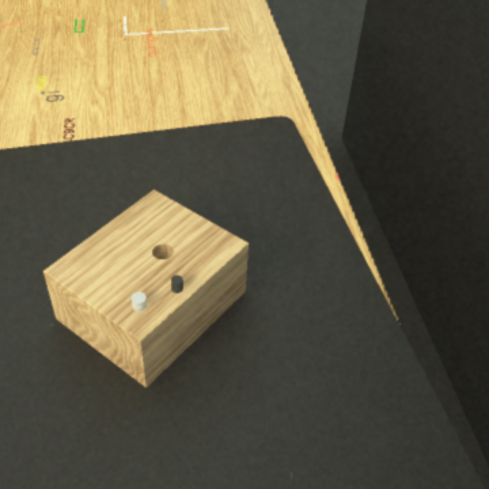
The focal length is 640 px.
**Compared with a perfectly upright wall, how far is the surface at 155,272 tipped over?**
90 deg.

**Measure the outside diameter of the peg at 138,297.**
1 centimeter.

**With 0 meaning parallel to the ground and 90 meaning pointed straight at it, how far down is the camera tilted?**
45 deg.

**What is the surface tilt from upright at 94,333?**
0 deg.

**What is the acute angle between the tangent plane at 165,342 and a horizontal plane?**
90 deg.

